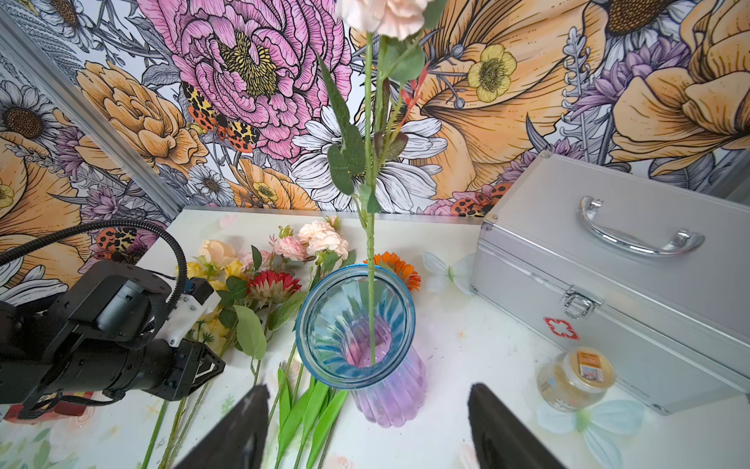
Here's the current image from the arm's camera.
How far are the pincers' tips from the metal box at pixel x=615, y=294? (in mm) ~290 mm
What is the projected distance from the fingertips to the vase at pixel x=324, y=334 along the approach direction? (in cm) ~11.8 cm
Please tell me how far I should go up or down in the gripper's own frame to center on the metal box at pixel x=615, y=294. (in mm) Down: 66 mm
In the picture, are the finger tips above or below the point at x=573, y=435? Above
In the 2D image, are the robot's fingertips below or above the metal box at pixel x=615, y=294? Below
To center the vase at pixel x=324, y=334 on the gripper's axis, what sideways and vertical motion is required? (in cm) Left: 4.2 cm and down: 8.7 cm
